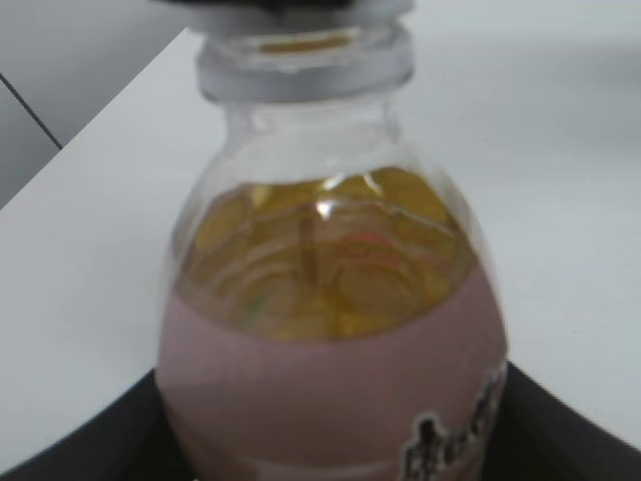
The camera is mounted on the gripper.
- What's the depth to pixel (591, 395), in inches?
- 8.4 in
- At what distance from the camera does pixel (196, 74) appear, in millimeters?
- 510 mm
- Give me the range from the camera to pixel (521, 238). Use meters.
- 0.275 m
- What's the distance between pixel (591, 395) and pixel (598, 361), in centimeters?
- 1.7 cm
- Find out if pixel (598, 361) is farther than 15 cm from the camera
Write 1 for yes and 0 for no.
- 1
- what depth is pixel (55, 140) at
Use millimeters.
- 518 mm
